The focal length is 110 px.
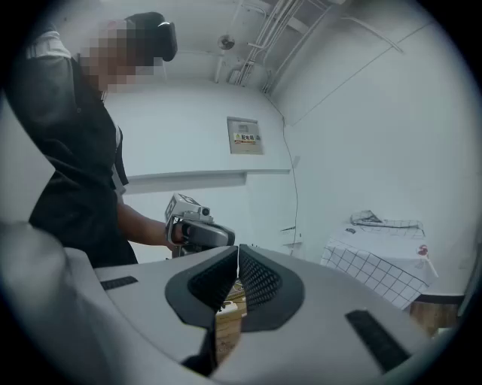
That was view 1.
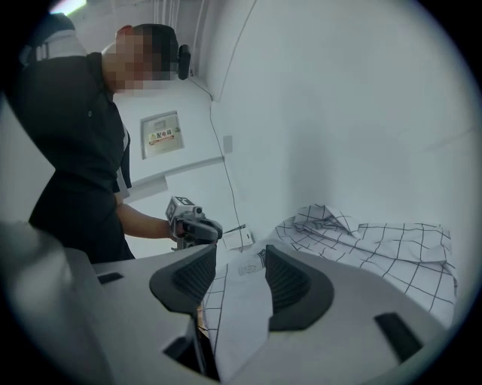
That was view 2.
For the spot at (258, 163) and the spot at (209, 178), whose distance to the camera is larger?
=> the spot at (209, 178)
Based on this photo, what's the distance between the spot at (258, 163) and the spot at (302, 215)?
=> roughly 51 centimeters
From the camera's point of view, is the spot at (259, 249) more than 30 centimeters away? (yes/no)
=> yes
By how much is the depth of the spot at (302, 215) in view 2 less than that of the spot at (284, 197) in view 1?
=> 101 centimeters
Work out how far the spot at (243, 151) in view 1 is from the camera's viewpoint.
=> roughly 146 centimeters
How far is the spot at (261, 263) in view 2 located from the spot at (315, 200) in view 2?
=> roughly 39 centimeters
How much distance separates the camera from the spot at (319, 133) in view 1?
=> roughly 117 centimeters
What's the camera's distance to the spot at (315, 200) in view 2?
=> roughly 51 centimeters
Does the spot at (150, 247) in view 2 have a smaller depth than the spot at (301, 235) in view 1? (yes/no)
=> yes
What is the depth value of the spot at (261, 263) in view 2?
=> roughly 37 centimeters
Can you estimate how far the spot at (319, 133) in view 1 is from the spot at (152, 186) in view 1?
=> roughly 219 centimeters
